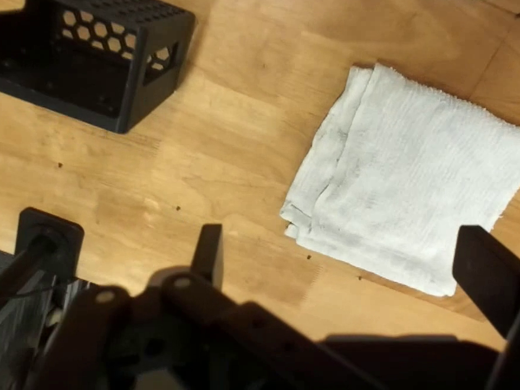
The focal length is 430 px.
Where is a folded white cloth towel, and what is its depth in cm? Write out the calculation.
Position in the image: (423, 172)
Opposite edges: (312, 141), (494, 222)
Apparent size = sqrt((494 - 312)^2 + (222 - 141)^2) = 199 px
Physical size ≈ 20.4 cm
Distance = focal length * physical size / apparent size = 430 * 20.4 / 199 = 44.1 cm
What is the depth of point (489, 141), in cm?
40.3
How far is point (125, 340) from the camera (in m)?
0.11
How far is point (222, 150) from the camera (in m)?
0.46
